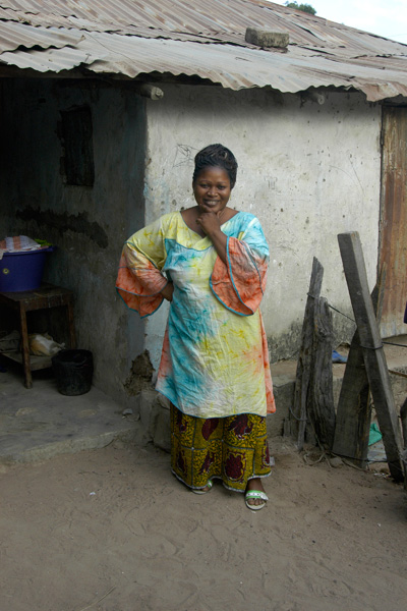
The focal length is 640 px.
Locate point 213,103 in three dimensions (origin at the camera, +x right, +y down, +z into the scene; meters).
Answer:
(0.06, -1.35, 4.30)

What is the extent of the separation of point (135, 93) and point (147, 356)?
67.3 inches

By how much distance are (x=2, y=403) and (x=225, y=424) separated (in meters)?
1.94

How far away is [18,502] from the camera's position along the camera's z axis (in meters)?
3.58

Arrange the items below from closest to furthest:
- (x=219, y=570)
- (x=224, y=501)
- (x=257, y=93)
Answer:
(x=219, y=570) → (x=224, y=501) → (x=257, y=93)

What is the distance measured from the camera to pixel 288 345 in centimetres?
510

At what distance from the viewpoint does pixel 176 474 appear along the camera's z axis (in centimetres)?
387

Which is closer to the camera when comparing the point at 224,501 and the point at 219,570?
the point at 219,570

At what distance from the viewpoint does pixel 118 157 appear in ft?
14.3

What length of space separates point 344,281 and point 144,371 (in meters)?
1.96

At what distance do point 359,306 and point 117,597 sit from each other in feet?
6.70

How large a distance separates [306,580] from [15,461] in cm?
193

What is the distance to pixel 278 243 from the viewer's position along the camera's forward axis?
4.85 m

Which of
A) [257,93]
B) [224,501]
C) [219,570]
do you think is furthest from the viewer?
[257,93]

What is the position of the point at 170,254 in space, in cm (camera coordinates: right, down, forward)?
(-18, -28, 343)

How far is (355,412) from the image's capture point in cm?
413

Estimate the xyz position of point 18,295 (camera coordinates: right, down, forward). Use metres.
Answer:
(-1.44, -0.08, 5.01)

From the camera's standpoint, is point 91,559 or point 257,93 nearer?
point 91,559

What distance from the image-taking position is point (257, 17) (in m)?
6.86

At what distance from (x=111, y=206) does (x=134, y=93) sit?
813 mm

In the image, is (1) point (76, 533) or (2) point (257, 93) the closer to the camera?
(1) point (76, 533)

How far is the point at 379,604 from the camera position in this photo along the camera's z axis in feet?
9.36

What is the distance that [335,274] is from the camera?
17.3ft
